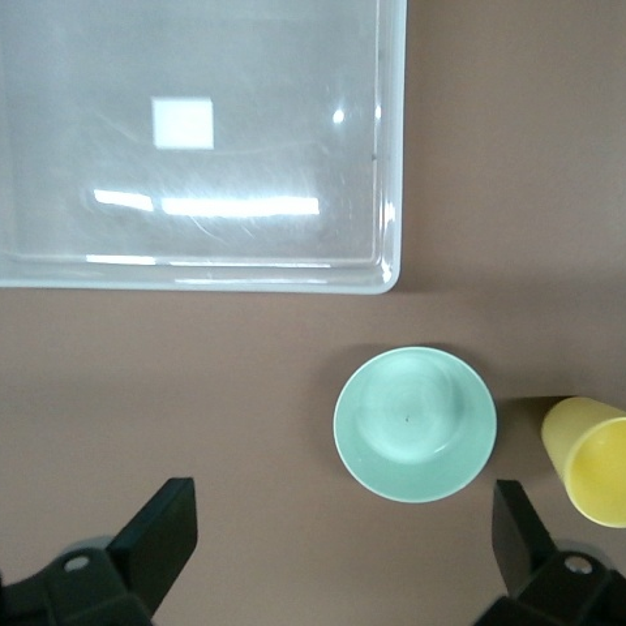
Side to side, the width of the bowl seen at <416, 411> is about 0.121 metres.
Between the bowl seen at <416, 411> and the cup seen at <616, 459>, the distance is 0.158 metres.
